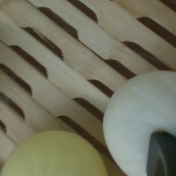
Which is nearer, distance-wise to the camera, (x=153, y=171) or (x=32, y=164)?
(x=153, y=171)

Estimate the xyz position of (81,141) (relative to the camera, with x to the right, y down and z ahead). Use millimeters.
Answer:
(-3, 27, 148)

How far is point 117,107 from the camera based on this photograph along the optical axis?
120 mm

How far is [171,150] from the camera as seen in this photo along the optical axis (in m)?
0.09

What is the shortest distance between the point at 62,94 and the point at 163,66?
5.7 cm

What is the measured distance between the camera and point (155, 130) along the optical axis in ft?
0.35

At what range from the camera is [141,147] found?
0.11 m

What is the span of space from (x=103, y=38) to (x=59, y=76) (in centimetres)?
3.2

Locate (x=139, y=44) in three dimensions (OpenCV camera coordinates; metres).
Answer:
(0.027, -0.023, 0.159)

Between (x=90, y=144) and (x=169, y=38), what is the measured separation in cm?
7.1

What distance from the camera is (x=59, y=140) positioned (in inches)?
5.60

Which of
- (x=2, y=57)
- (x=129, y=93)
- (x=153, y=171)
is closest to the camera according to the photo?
(x=153, y=171)

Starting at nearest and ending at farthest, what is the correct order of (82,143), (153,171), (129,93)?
(153,171), (129,93), (82,143)

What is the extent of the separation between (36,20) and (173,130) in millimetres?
99

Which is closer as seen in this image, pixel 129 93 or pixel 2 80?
pixel 129 93

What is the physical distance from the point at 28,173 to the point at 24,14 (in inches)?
3.50

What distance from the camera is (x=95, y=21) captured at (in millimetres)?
160

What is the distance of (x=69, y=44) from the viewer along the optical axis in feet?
0.53

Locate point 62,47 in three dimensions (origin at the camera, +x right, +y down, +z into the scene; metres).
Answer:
(-0.014, -0.023, 0.163)

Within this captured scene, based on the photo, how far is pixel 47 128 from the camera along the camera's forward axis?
16.6cm

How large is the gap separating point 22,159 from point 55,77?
5.0cm

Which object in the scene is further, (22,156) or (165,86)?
(22,156)

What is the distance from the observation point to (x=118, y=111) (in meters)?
0.12
